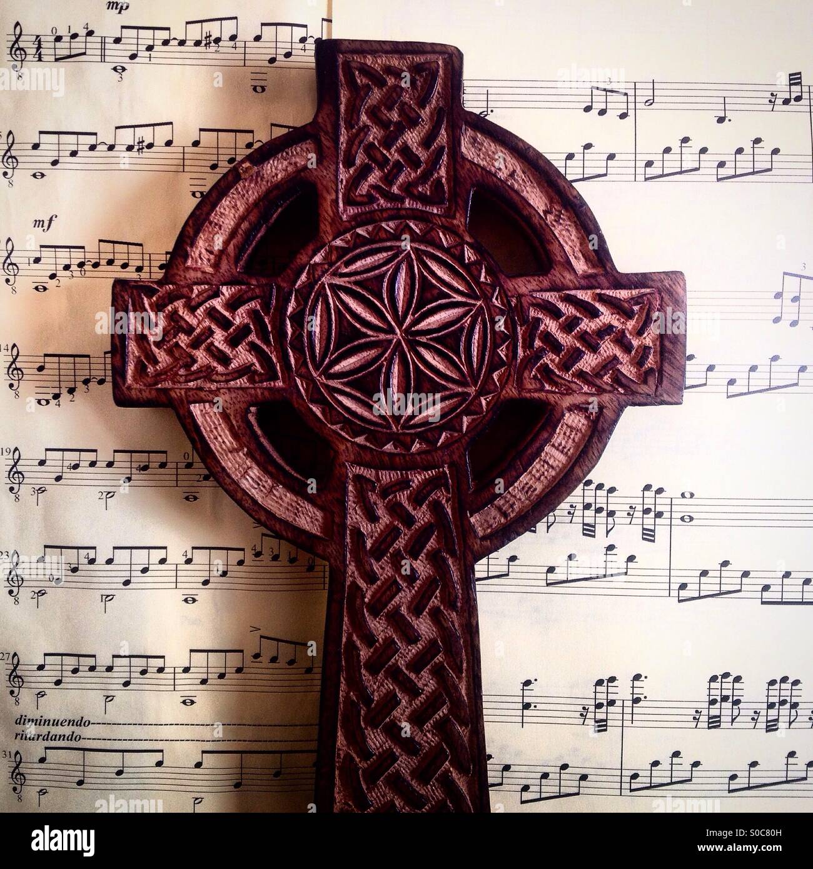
the cross horizontal arm located at (194, 336) z distance from camera: 21.9 centimeters
the cross horizontal arm located at (194, 336) ↔ the floral rosette carving located at (398, 334) distance: 5.0 centimeters
viewer distance to the point at (9, 245): 24.6 centimeters
the point at (436, 559) distance from the point at (262, 387): 5.9 centimeters
sensor-to-floral rosette carving located at (398, 334) distance: 21.8 centimeters
camera range to the point at (262, 387): 21.9 centimeters
